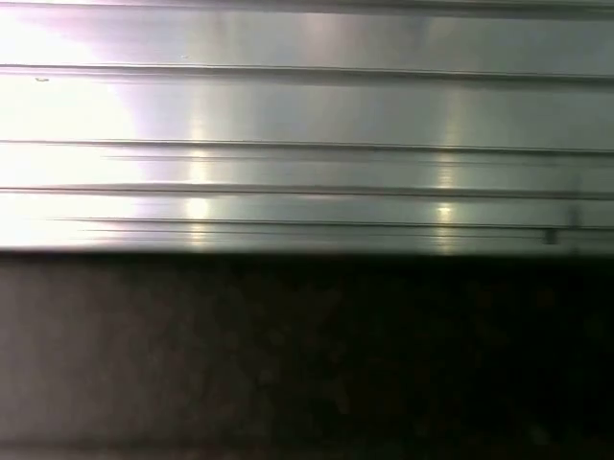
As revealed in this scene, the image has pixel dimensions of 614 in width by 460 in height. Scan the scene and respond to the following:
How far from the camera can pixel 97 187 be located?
21.1 cm

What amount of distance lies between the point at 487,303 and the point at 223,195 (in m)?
0.144

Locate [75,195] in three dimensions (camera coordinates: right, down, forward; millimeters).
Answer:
(-130, -22, 211)

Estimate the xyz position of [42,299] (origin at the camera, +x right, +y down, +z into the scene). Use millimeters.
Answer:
(-114, 28, 162)

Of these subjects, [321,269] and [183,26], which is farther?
[183,26]

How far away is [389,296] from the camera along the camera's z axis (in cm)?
16.4

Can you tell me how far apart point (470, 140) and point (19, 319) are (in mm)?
238

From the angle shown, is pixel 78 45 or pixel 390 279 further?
pixel 78 45

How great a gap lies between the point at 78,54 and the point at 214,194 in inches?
4.09

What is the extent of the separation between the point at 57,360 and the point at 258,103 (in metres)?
0.158

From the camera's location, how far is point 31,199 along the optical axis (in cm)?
21.0

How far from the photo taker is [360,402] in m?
0.160

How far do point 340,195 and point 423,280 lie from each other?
7.1 cm

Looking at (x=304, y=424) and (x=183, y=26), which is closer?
(x=304, y=424)

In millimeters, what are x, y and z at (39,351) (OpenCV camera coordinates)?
(-115, 50, 161)

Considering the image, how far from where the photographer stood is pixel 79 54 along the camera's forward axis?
0.664ft

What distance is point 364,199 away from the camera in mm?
211

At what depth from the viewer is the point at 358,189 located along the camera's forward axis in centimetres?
21.2

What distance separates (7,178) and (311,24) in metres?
0.188

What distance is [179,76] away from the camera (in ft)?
0.677

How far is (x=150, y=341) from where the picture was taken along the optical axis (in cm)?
16.1
